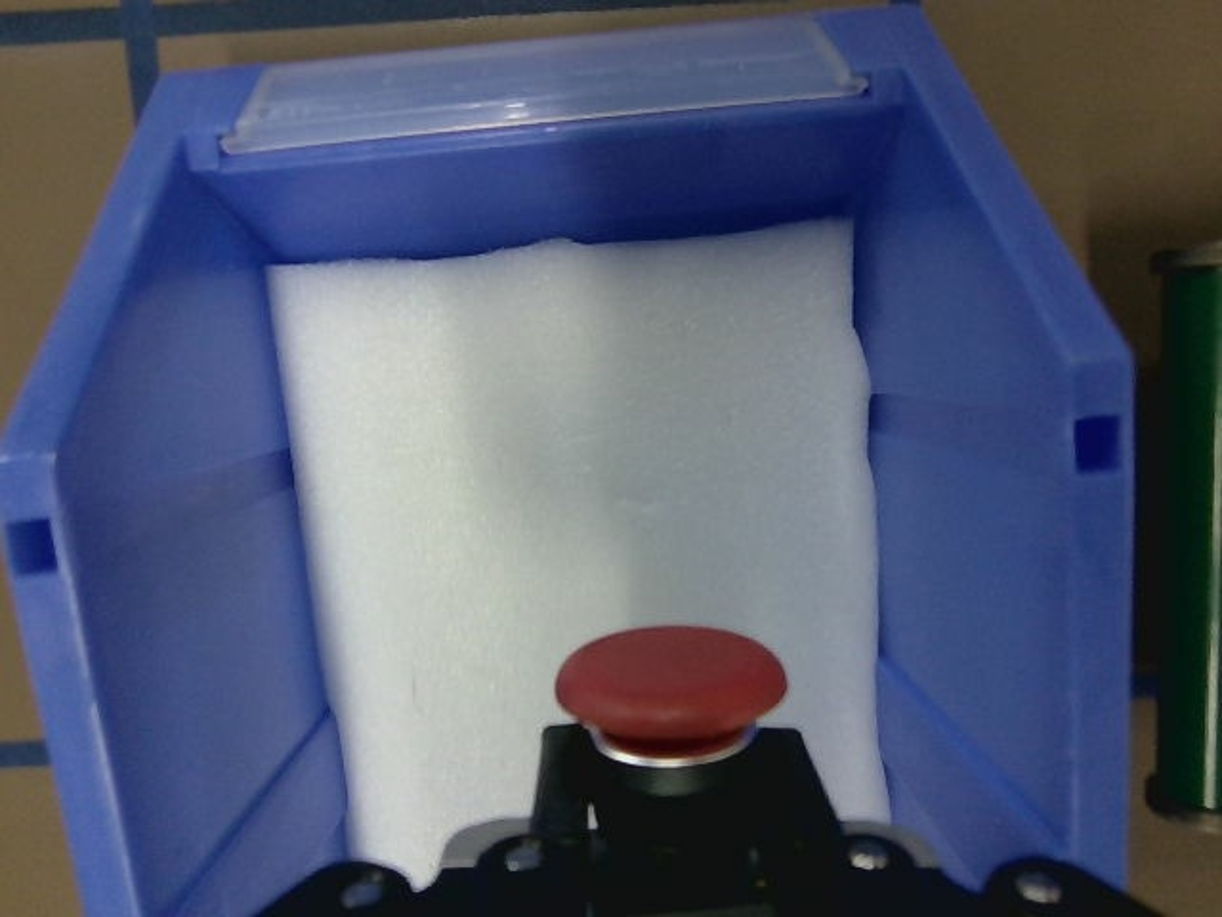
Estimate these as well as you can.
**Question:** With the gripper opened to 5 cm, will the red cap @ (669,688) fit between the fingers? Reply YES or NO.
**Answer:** YES

